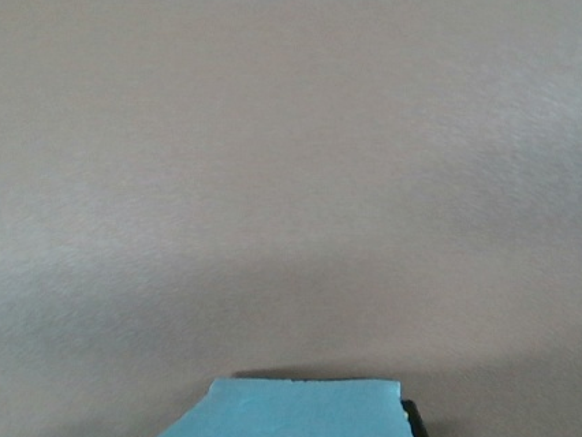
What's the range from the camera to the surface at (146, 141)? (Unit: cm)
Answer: Roughly 17.5 cm
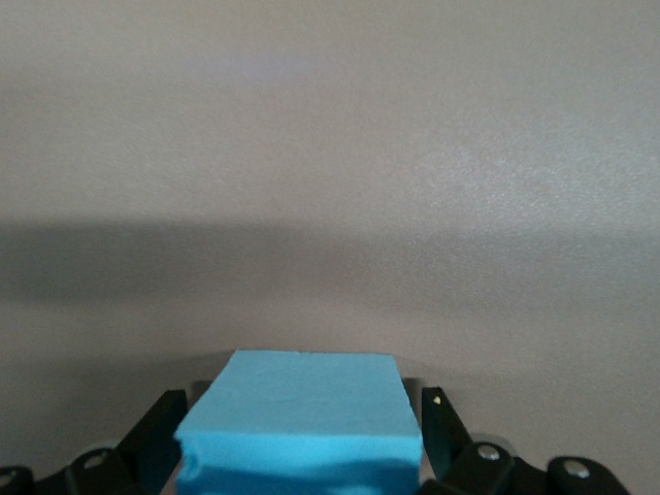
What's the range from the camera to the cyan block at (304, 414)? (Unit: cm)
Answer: Roughly 10.9 cm
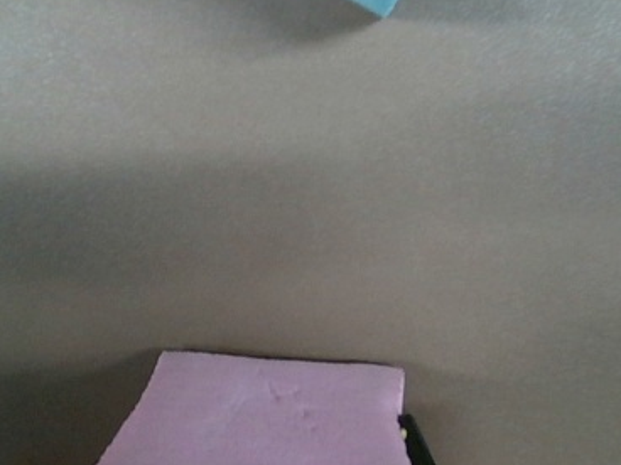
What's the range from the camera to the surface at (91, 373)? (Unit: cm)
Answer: Roughly 18.0 cm
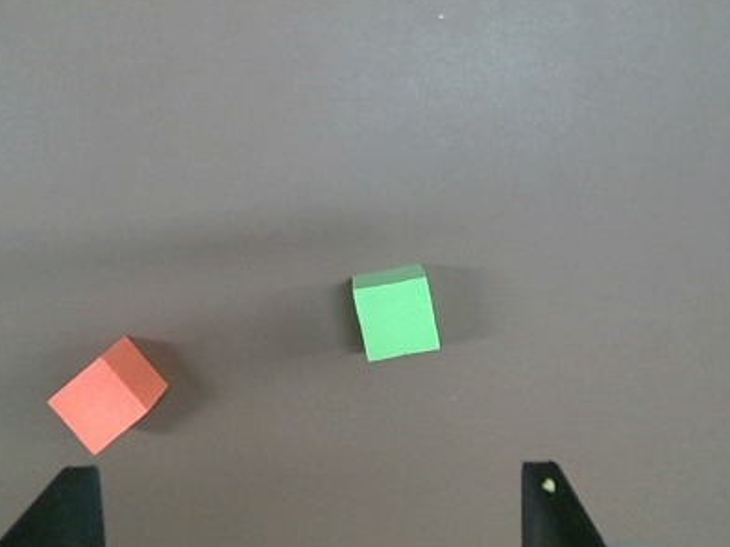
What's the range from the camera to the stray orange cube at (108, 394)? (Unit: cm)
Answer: Roughly 58.4 cm
